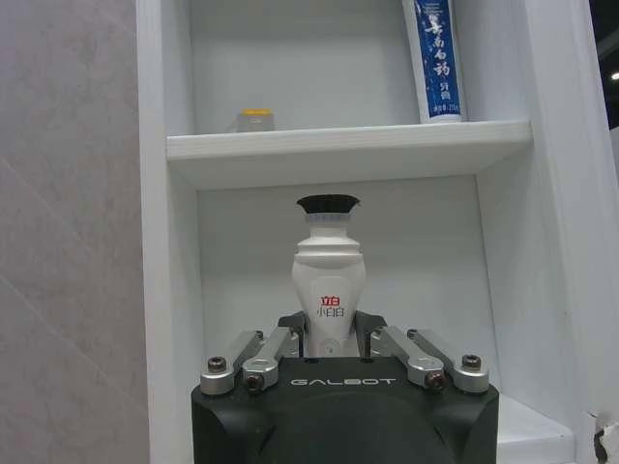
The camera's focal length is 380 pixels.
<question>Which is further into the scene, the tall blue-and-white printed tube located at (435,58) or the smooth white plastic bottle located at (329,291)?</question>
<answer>the tall blue-and-white printed tube</answer>
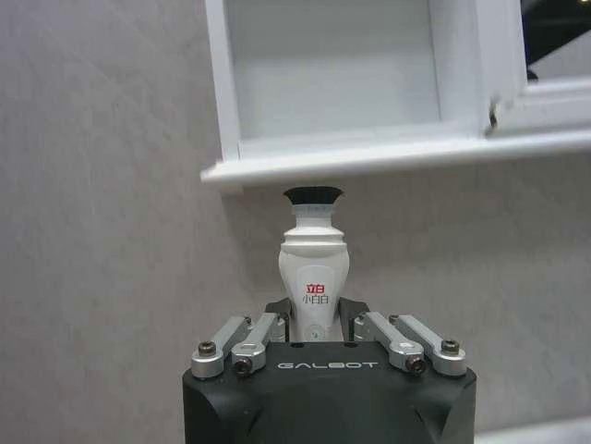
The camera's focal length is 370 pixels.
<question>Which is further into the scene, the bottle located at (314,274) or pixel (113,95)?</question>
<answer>pixel (113,95)</answer>
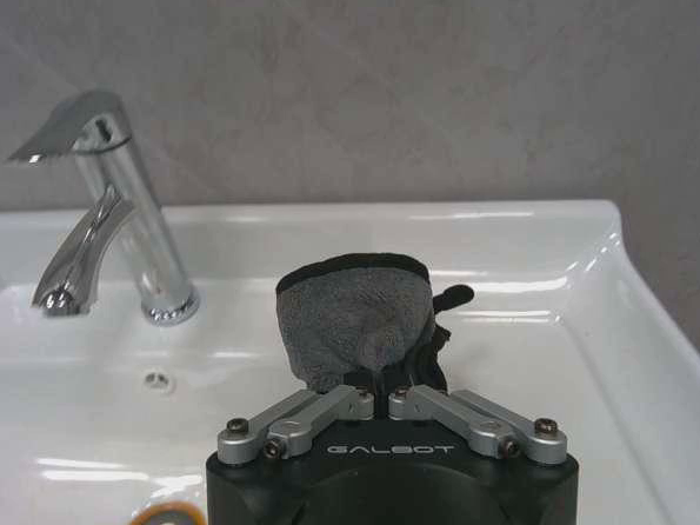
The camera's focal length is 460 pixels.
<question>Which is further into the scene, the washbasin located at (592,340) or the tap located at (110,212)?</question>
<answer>the washbasin</answer>
